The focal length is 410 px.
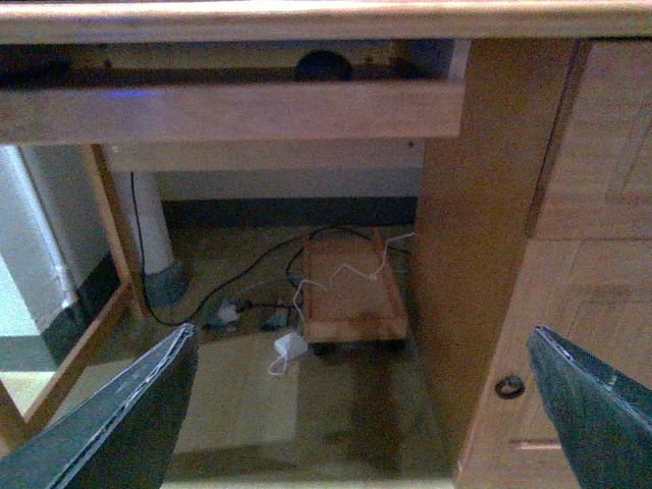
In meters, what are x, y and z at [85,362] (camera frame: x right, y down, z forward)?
(-0.537, 0.251, 0.895)

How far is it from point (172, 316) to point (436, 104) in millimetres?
938

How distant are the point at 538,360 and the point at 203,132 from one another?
0.329m

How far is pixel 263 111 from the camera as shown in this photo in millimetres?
352

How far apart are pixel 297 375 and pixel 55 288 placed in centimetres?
58.3

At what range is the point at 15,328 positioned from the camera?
33.79 inches

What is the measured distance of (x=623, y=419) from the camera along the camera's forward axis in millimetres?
73

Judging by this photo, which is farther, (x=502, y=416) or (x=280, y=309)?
(x=280, y=309)

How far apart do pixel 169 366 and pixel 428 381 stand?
88.3cm

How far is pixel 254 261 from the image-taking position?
4.364ft

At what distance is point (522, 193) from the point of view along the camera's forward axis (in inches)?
18.31

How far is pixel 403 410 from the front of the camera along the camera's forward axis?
33.54 inches

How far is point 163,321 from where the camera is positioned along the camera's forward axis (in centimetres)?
109.0

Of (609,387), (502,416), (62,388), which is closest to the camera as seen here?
(609,387)

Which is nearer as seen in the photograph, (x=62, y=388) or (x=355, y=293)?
(x=62, y=388)

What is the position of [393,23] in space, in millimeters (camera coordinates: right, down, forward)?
(49, -165, 295)

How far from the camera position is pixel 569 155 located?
0.400 metres

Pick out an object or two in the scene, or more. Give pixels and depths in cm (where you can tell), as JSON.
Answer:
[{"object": "dark dome", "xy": [324, 66]}, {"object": "low wooden stand", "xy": [351, 291], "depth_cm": 108.7}, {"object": "round knob", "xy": [508, 385], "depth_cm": 58.0}, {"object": "white adapter", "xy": [291, 345], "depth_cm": 96.8}]
